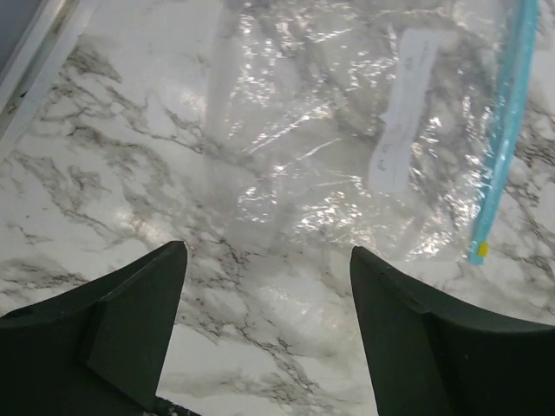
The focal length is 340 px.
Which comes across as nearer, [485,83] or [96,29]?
[96,29]

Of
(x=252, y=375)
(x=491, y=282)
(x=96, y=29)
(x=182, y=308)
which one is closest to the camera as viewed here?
(x=96, y=29)

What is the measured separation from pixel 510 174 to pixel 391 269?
0.967ft

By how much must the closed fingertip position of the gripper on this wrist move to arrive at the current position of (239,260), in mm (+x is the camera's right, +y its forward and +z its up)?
(-29, 155, -24)

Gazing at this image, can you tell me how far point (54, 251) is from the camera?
0.917 feet

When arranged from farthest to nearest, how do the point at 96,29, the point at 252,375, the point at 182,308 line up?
the point at 252,375 → the point at 182,308 → the point at 96,29

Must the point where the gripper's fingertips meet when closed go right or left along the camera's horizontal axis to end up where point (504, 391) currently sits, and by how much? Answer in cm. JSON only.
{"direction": "right", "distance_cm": 4.1}

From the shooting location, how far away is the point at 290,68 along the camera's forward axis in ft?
0.934

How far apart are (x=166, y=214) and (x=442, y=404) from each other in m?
0.258

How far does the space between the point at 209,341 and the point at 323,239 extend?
0.460 ft

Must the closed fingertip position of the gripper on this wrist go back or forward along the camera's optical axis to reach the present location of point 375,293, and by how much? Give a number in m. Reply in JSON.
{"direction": "back", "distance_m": 0.039}

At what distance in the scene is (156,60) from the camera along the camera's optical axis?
26.8cm

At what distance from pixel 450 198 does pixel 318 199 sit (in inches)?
5.15

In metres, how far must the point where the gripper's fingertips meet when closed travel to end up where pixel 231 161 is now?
0.157

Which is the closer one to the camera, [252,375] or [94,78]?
[94,78]

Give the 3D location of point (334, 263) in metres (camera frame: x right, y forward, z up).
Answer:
(0.051, 0.318, -0.048)

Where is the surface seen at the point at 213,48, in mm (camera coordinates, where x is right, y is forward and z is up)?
(-54, 273, 132)

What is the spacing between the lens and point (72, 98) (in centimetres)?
26.4

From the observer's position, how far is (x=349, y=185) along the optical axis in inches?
12.15

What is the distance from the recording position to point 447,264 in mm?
336

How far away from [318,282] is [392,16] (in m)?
0.244

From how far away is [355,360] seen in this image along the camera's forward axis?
33.8 centimetres

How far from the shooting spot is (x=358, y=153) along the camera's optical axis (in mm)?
305

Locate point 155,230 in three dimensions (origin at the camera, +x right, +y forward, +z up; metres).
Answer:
(-0.106, 0.289, -0.016)

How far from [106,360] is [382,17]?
0.318 meters

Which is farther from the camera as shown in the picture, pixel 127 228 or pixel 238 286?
pixel 238 286

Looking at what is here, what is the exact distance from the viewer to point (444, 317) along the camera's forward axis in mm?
74
